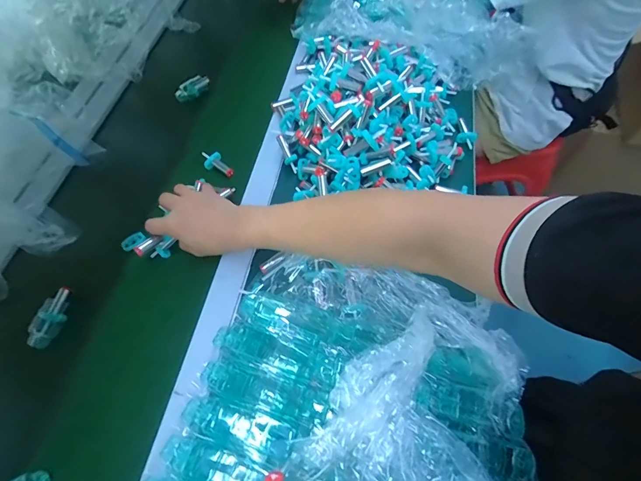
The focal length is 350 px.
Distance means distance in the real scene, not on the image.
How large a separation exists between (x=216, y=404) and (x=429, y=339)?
231mm

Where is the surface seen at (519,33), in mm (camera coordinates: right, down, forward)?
(315, -327, 552)

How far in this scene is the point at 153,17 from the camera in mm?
695

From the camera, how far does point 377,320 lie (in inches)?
16.14

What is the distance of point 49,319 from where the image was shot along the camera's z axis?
44.0 centimetres

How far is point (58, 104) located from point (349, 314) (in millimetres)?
593

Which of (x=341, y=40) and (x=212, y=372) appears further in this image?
(x=341, y=40)

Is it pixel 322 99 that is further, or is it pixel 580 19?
pixel 580 19

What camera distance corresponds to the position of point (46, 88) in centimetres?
59.7

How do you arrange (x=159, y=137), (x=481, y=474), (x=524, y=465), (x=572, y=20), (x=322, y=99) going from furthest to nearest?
(x=159, y=137) > (x=572, y=20) > (x=322, y=99) > (x=524, y=465) > (x=481, y=474)

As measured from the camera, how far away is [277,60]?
3.324ft

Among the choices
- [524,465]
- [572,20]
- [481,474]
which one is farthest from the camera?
[572,20]

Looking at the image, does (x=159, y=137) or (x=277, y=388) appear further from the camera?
(x=159, y=137)

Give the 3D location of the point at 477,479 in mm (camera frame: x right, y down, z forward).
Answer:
(141, 215, 313)

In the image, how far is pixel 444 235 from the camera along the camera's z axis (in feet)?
0.91

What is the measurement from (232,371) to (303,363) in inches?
3.07

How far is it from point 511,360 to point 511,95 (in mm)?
597

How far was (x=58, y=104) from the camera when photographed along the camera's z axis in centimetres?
58.4

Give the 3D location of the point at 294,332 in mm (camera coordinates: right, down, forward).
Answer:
(-30, 107, 404)

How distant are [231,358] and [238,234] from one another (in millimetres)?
140

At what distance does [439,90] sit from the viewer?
603 millimetres

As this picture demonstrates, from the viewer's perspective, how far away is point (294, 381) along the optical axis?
38.0cm
